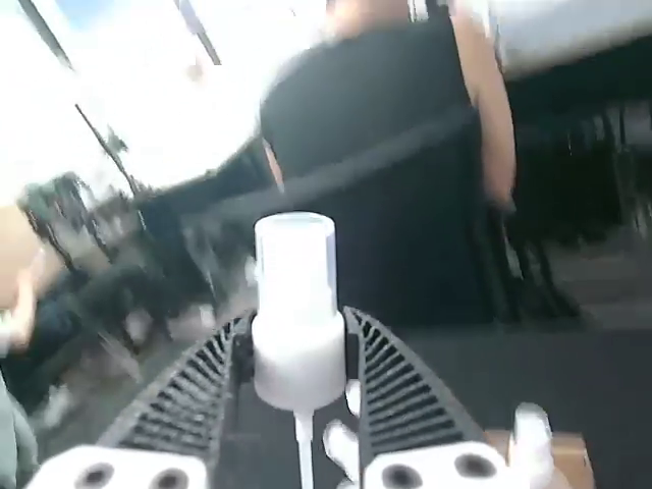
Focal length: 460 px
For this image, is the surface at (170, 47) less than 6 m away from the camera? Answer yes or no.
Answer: Yes
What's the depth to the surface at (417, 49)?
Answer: 0.70 m
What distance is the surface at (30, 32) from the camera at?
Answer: 2.51 m
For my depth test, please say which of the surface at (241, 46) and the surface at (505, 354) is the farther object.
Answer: The surface at (241, 46)
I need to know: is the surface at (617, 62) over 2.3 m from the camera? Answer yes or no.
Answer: No
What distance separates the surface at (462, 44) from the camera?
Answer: 0.70 m
